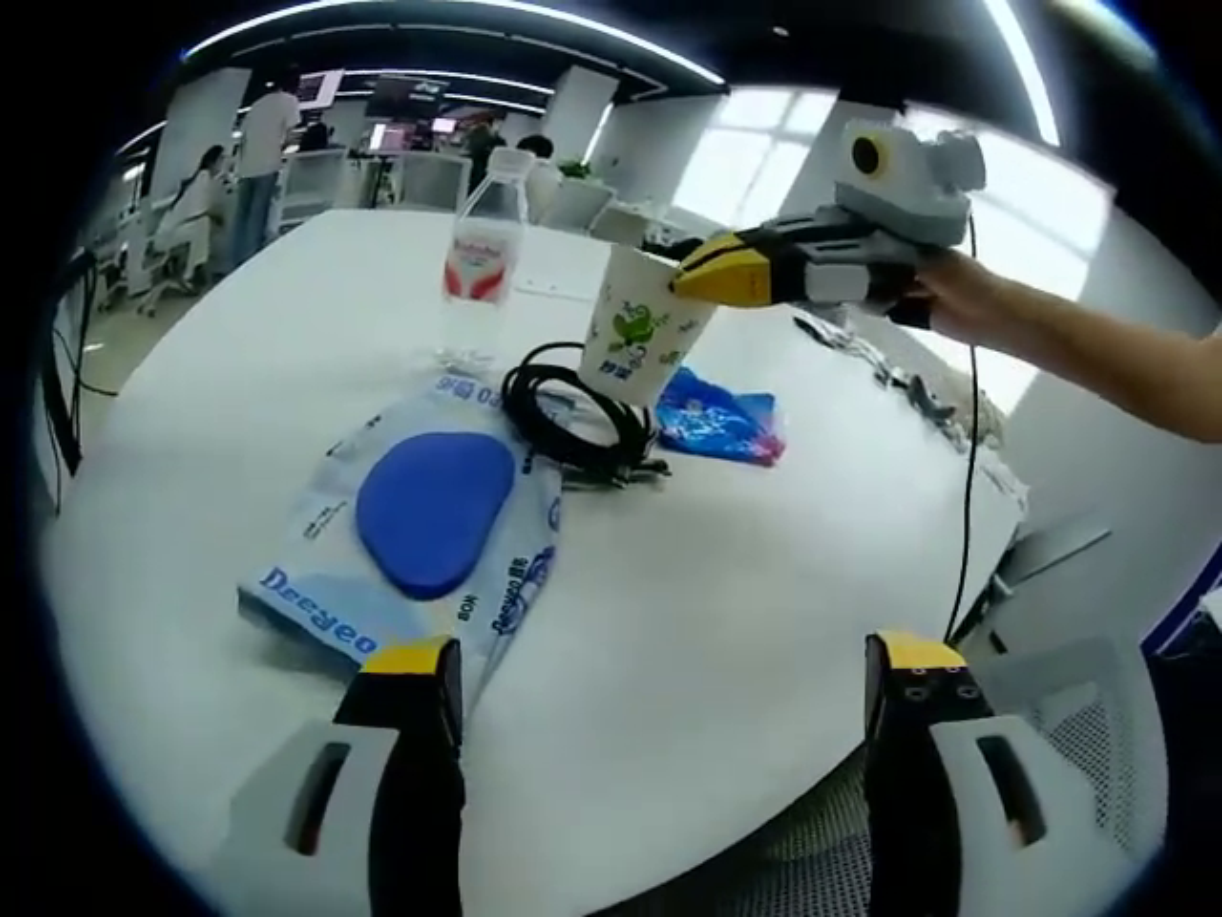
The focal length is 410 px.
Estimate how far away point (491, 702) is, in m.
0.133
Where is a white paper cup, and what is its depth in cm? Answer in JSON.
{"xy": [636, 339], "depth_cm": 21.2}
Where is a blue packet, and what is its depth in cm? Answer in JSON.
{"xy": [724, 419], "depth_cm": 35.5}
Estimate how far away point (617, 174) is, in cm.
461.7
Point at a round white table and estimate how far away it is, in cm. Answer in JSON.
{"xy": [728, 593], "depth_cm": 22.7}
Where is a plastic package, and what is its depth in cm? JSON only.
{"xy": [432, 512], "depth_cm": 17.5}
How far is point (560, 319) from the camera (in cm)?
43.8
